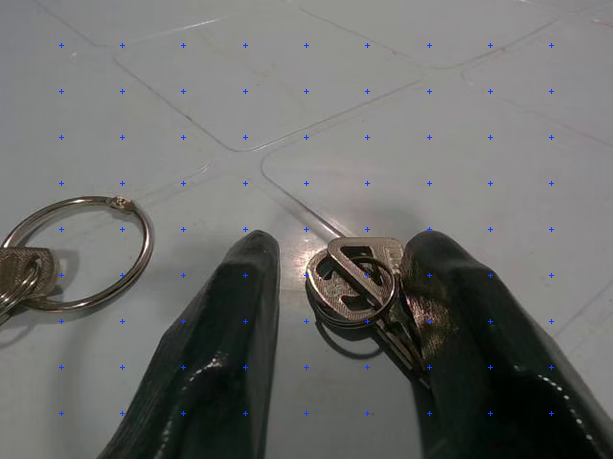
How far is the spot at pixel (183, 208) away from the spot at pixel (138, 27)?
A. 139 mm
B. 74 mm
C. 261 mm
A. 139 mm
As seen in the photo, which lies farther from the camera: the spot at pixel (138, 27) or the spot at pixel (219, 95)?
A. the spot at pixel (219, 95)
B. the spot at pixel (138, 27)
B. the spot at pixel (138, 27)
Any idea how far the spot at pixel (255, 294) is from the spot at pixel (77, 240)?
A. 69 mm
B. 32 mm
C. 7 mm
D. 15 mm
A. 69 mm
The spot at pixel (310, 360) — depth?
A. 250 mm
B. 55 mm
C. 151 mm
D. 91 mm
D. 91 mm
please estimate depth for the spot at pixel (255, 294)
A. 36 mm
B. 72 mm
B. 72 mm
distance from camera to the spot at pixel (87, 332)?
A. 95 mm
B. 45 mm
A. 95 mm
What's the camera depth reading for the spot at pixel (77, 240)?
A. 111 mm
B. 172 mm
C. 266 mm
A. 111 mm
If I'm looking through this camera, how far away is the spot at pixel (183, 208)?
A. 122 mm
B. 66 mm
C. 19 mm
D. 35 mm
A. 122 mm
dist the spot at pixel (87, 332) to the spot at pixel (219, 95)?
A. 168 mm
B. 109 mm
B. 109 mm
